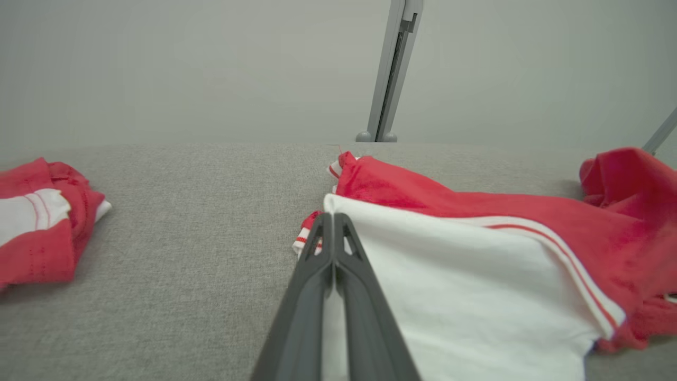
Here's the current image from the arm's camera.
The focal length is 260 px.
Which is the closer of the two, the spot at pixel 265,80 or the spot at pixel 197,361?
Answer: the spot at pixel 197,361
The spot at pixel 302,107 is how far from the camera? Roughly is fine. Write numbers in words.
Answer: sixty-two centimetres
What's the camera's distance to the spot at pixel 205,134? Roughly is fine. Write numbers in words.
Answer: sixty-one centimetres
